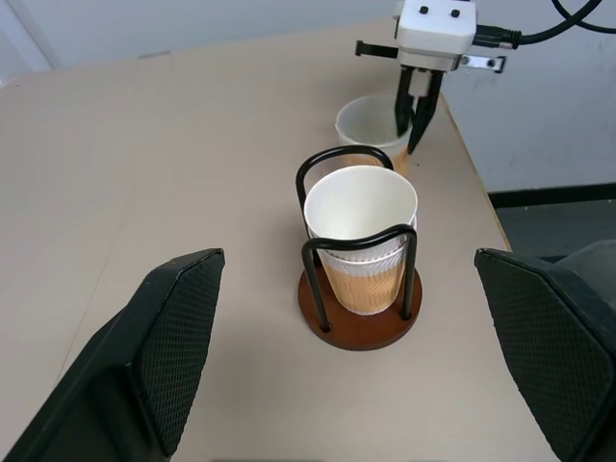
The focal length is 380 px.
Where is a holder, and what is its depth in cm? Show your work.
Position in the image: (349, 331)
Edge pixels: (298, 295), (421, 283)
Size in the image = sqrt((421 - 298)^2 + (295 - 283)^2) = 124 px
Real size: about 10.2 cm
Depth = focal length * real size / size in the image = 380 * 10.2 / 124 = 31.3 cm
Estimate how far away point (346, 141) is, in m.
0.343
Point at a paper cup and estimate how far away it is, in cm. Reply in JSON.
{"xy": [358, 201], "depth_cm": 28.0}
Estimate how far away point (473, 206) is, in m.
0.361
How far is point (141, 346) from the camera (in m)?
0.061
